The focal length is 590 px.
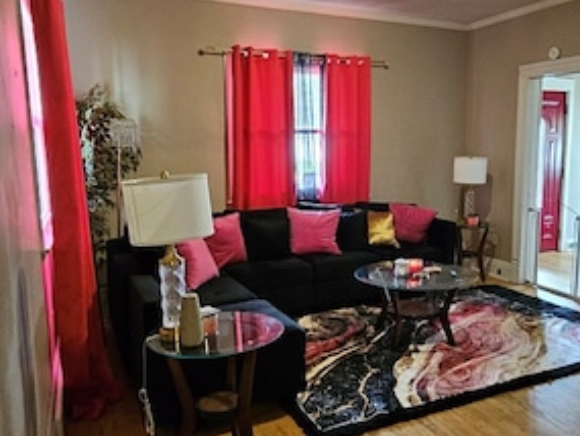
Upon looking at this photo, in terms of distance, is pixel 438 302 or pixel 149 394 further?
pixel 438 302

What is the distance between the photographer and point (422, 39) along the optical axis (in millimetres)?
5622

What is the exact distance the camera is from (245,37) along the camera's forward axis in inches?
196

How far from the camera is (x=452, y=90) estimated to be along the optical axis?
583 cm

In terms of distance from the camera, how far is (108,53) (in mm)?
4614

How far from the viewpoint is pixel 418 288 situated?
3574 millimetres

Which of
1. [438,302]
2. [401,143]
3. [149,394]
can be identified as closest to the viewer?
[149,394]

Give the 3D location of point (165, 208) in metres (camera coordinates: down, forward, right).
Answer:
(-0.03, 2.28, -0.45)

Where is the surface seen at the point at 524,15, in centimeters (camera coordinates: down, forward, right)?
(-180, 502, 209)

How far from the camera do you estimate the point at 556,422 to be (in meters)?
2.71

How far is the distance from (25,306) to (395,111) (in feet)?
14.0

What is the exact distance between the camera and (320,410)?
9.63 feet

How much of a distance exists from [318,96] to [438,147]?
145cm

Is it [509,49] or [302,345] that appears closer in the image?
[302,345]

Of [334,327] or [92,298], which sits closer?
[92,298]

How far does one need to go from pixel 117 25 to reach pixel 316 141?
183cm

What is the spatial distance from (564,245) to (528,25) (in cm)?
308

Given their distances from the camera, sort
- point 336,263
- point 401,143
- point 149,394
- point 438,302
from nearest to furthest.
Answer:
point 149,394 → point 438,302 → point 336,263 → point 401,143

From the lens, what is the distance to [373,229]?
5.09 meters

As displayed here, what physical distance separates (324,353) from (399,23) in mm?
3345

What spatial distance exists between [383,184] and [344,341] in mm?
2200

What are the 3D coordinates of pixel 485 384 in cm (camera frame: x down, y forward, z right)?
(92, 313, 109)

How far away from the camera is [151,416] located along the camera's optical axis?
110 inches
